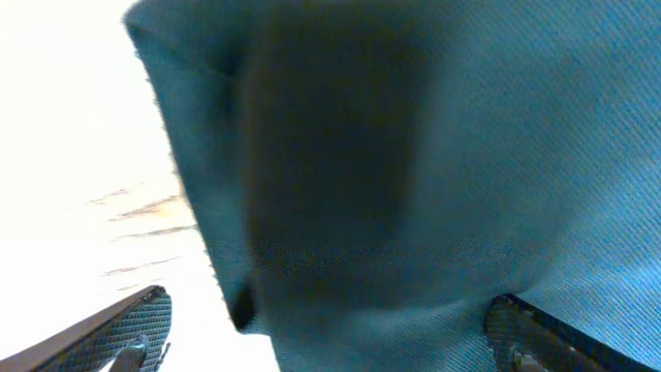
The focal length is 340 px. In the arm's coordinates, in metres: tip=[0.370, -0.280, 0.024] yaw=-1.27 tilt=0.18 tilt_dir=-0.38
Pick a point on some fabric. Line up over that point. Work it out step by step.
Fabric: pixel (352, 217)
Going straight down, the gripper lands at: (326, 289)
Offset right in the image: about 0.007 m
Offset up in the image: about 0.023 m
Image right, in the arm's axes = (cos(yaw), sin(yaw)) = (cos(-1.27), sin(-1.27)) = (0.296, -0.955)
Image up, in the arm's axes = (-sin(yaw), cos(yaw)) = (0.955, 0.296)
Move = offset right * image right + offset up * image up = 0.007 * (0.296, -0.955) + 0.023 * (0.955, 0.296) = (0.024, 0.000) m
Target = tip + move = (0.370, -0.280) + (0.024, 0.000) = (0.394, -0.280) m
Length of the move = sqrt(0.024^2 + 0.000^2) = 0.024 m
Lined up before the move (within 0.02 m)? 0.024 >= 0.02, so no
